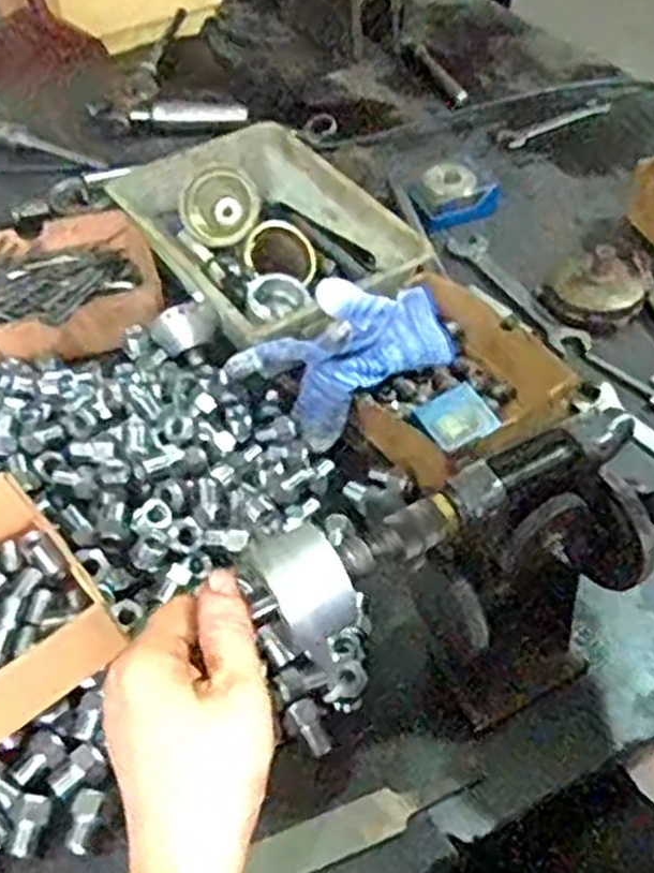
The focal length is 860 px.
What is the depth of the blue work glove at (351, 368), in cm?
61.7
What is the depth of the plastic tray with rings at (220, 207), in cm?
71.3
